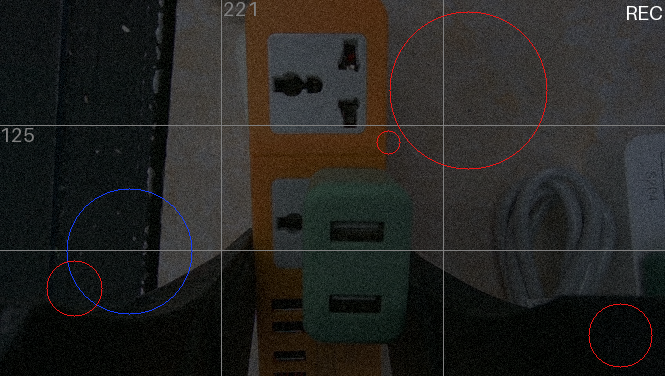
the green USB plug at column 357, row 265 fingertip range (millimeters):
69
